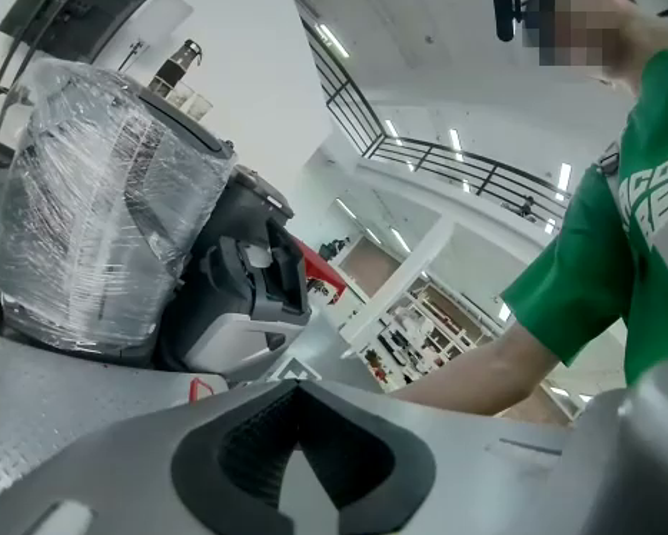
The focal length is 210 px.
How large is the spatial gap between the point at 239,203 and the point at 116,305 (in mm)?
1016

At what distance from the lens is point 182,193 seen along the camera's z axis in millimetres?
512

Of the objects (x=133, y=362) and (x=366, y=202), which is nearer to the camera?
(x=133, y=362)

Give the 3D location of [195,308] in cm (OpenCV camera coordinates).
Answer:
(-59.2, 17.5, 80.3)

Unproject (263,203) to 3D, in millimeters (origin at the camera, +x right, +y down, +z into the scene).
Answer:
(-476, -449, 1422)

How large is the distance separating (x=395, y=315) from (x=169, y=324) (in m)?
3.016

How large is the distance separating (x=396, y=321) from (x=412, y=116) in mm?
6670

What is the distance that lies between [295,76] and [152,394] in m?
2.623

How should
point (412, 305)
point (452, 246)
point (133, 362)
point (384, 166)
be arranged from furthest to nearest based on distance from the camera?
point (452, 246)
point (384, 166)
point (412, 305)
point (133, 362)

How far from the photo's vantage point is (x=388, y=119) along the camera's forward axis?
7.022m

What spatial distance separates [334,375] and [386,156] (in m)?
4.559

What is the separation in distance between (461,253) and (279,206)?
427.5cm

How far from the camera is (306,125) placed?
2056mm

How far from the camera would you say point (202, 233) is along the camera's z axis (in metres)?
1.325

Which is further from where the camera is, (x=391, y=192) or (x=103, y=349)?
(x=391, y=192)

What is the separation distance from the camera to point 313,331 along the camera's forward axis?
2.815 m

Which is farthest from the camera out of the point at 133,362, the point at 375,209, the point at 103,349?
the point at 375,209

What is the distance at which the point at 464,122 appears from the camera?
16.514 ft

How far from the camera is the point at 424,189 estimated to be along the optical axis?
334.4cm

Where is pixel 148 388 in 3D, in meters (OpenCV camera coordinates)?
(-0.690, 0.464, 0.569)

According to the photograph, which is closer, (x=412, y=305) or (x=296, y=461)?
(x=296, y=461)

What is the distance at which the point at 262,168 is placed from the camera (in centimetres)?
203.6

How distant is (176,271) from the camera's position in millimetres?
649
